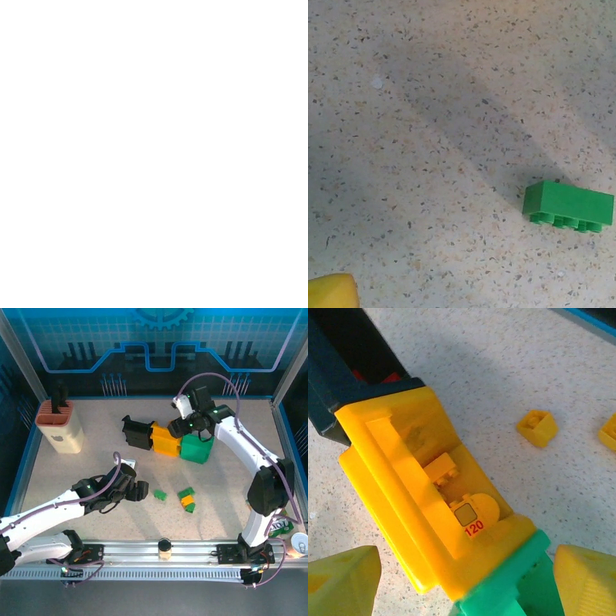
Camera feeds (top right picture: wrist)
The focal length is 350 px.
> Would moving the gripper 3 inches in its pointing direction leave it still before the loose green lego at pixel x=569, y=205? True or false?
True
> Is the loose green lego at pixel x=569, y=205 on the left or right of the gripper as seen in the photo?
Right
